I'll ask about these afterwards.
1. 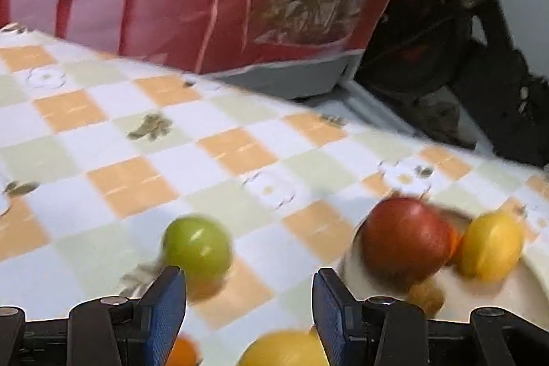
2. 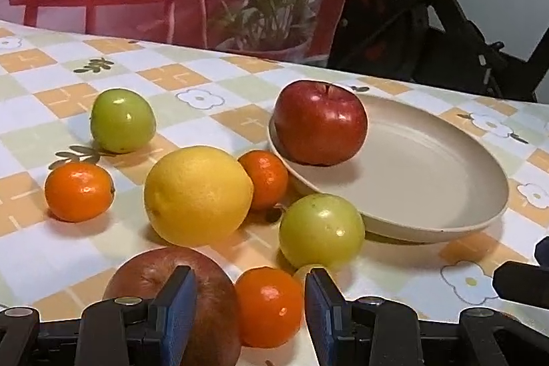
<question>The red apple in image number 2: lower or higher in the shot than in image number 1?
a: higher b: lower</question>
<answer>a</answer>
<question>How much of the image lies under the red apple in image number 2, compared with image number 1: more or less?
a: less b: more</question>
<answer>b</answer>
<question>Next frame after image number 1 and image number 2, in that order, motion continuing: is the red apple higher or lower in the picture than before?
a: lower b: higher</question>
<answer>b</answer>
